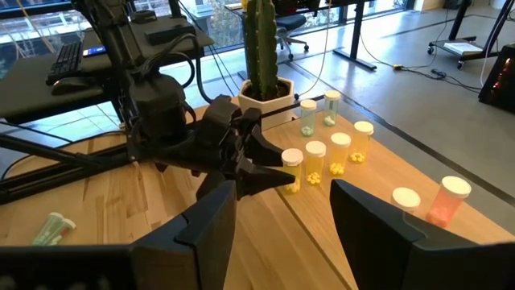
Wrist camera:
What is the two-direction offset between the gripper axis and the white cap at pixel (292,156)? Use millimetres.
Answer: 27 millimetres to the right, 75 millimetres down
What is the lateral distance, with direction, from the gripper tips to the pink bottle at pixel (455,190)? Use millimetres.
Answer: 191 millimetres to the right
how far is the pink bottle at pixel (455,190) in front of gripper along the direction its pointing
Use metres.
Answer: ~0.141 metres
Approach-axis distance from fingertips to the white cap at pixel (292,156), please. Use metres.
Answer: ~0.209 metres
